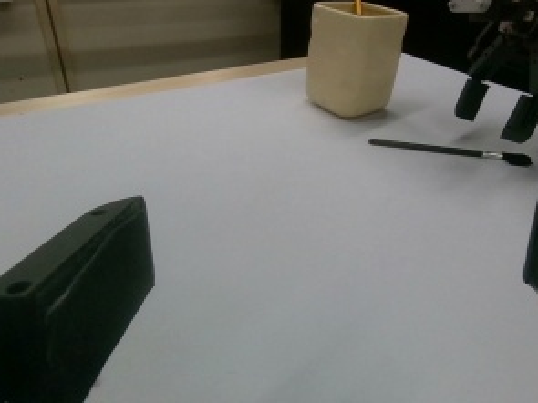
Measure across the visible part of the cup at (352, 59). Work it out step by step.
True span ≈ 9.6 cm
Edge pixels: (309, 55), (396, 65)
Span in the image = √((396 - 309)² + (65 - 55)²) = 88 px
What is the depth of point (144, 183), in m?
0.30
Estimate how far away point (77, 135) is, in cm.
35.7
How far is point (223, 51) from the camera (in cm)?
170.0
